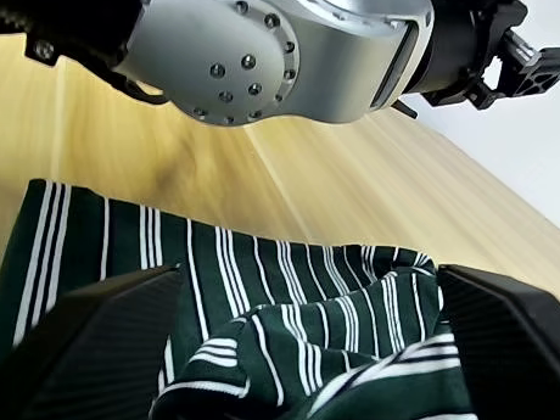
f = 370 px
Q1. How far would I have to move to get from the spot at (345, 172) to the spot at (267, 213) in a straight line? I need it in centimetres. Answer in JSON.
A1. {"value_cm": 17.2}

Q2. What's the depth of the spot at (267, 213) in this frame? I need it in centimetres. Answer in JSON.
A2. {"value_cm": 26.7}

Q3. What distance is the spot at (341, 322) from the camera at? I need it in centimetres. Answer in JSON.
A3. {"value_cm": 19.0}

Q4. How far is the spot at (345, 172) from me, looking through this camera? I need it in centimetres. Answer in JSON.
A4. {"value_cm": 41.2}

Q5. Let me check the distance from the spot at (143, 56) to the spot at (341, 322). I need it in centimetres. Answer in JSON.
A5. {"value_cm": 14.7}

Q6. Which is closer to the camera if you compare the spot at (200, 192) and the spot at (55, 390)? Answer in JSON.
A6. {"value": "spot at (55, 390)"}

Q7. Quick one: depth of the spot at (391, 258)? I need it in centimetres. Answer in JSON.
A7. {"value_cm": 26.7}

